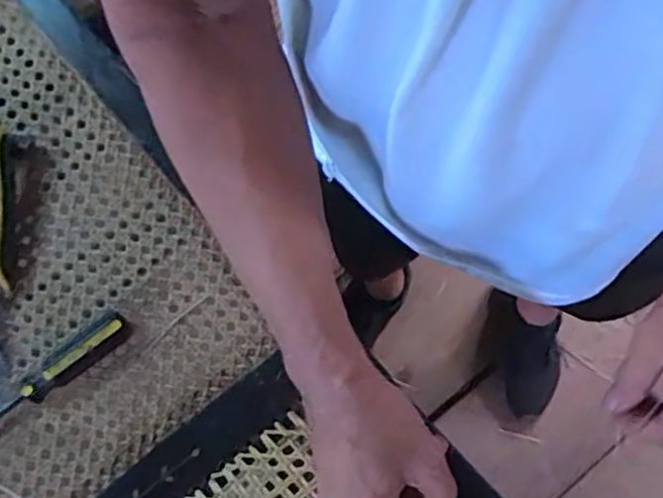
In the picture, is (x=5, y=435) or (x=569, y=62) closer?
(x=569, y=62)

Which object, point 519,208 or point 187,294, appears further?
point 187,294

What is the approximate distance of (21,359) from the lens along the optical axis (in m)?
0.506

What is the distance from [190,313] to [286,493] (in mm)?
152

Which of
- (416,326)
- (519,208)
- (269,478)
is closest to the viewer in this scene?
(519,208)

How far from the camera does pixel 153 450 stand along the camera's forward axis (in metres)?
0.494

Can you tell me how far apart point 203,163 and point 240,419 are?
0.223 metres

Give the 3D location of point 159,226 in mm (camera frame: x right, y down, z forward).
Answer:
(-133, -16, 527)

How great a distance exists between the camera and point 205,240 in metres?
0.523

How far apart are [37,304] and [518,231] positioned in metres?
0.357

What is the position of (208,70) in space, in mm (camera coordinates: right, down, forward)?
(-61, -88, 346)

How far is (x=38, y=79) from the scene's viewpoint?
0.543m

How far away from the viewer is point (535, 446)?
1217 millimetres

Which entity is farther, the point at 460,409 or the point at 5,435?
the point at 460,409

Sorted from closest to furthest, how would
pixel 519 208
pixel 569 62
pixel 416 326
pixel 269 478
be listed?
1. pixel 569 62
2. pixel 519 208
3. pixel 269 478
4. pixel 416 326

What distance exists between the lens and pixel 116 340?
0.501 metres

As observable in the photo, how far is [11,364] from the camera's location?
1.649 feet

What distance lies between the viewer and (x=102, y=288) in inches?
20.42

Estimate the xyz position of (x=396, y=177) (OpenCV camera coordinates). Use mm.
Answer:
(37, -39, 376)

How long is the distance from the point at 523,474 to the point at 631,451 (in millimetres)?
200

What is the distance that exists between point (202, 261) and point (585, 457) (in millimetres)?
960

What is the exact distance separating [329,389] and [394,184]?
0.411ft

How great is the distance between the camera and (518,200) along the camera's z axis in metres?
0.358
